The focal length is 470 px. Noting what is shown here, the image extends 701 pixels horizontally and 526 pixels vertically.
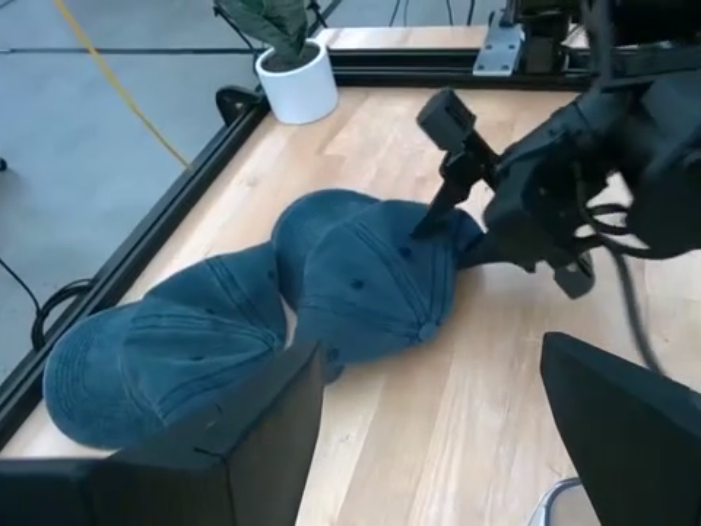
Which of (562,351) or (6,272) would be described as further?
(6,272)

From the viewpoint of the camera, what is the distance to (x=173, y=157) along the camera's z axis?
2.341 m

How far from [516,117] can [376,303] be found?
0.351 metres

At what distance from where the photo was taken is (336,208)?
403 mm

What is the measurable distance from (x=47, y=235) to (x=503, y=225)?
7.654 ft

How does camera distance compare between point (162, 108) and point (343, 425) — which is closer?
point (343, 425)

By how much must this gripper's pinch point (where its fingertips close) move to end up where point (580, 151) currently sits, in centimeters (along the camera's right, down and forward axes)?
(12.3, -8.9, 17.2)

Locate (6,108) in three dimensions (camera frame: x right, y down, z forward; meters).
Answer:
(-2.141, -0.962, 3.095)

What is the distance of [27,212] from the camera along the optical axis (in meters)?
2.289

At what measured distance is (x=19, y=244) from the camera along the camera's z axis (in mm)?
2135

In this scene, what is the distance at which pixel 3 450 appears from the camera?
417mm

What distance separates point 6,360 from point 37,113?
75.34 inches

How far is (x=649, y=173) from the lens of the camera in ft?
0.713

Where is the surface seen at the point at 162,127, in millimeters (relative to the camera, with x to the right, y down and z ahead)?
(-980, -709, 2557)

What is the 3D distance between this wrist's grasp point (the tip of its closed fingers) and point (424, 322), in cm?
25.3

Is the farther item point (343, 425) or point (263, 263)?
point (263, 263)

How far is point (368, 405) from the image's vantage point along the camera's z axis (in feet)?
1.210

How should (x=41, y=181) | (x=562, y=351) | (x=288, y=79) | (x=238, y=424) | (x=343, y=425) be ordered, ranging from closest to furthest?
(x=238, y=424) < (x=562, y=351) < (x=343, y=425) < (x=288, y=79) < (x=41, y=181)

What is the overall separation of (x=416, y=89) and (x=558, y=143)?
0.406 metres

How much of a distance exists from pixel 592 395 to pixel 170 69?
3389 mm

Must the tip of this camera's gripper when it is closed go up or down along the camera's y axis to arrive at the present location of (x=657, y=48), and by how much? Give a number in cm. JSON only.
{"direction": "up", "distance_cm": 13.4}

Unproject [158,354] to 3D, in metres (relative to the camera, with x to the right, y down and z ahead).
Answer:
(-0.144, 0.069, 0.367)

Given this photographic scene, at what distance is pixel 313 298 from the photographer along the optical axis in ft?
1.114

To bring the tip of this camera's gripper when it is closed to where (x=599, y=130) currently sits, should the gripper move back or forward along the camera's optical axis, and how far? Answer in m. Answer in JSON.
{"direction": "forward", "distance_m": 0.159}

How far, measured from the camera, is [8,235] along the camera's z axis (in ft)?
7.232

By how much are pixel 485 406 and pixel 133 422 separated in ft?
0.875

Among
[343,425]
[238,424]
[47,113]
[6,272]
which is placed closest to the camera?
[238,424]
